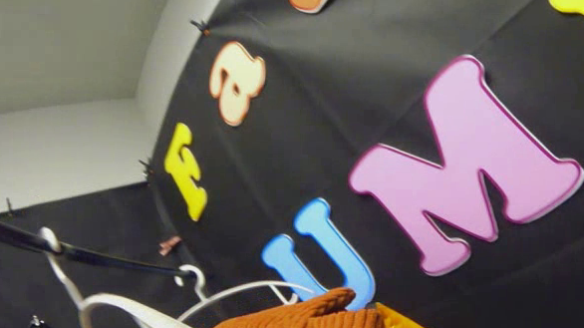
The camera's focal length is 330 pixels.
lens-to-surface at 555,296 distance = 33 cm
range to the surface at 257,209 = 84 cm
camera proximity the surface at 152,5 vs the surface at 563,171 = the surface at 563,171
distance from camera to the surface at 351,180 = 60 cm
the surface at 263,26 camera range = 75 cm
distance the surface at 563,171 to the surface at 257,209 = 70 cm
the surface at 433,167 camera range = 47 cm
